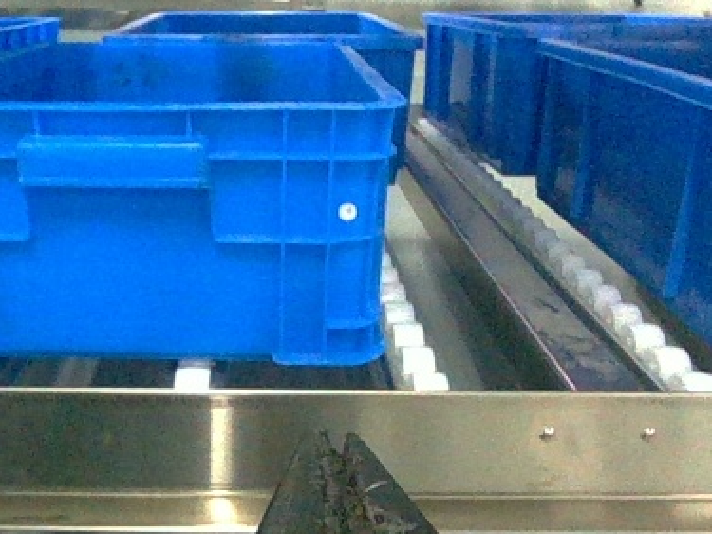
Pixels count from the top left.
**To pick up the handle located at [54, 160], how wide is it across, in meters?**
It measures about 0.027 meters.

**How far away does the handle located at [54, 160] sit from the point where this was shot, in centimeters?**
41.0 centimeters.

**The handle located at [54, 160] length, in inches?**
It's 4.0 inches long.

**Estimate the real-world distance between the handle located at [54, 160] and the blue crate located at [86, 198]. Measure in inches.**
Around 1.2 inches, point to point.

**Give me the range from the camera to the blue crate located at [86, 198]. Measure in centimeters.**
It's roughly 43.0 centimeters from the lens.

